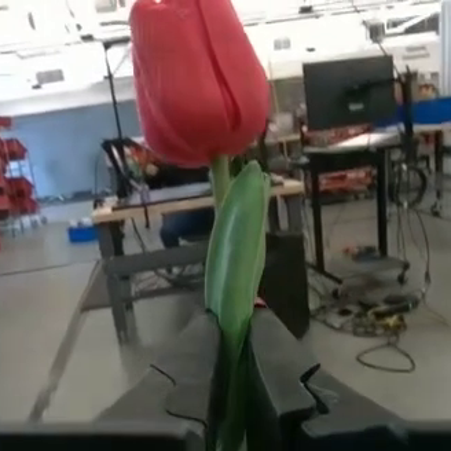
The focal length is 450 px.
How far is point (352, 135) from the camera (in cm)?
298.6
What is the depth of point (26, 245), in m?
6.052
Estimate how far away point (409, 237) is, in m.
3.879
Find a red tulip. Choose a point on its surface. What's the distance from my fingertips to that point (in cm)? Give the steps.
Where the fingertips would meet: at (222, 329), depth: about 11.0 cm
Red tulip: at (200, 76), depth: about 9.3 cm
Forward = object depth - fingertip depth = 9.3 - 11.0 = -1.7 cm
Right of the fingertips: about -0.6 cm
Down from the fingertips: about -5.6 cm
Distance = sqrt(forward^2 + right^2 + down^2) = sqrt((-1.7)^2 + (-0.6)^2 + (-5.6)^2) = 5.9 cm
